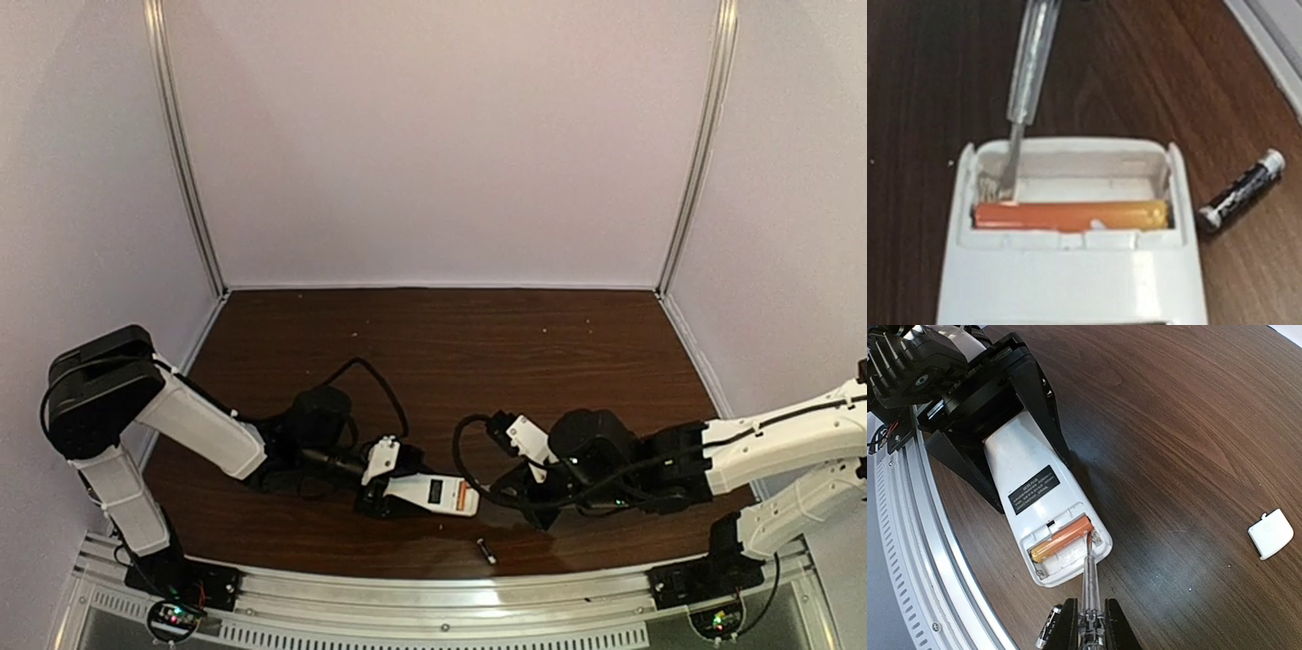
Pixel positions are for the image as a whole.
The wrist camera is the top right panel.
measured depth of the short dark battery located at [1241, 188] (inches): 7.2
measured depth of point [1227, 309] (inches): 6.4
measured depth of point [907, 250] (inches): 7.7
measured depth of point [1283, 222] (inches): 7.1
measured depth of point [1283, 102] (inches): 8.6
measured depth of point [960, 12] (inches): 11.9
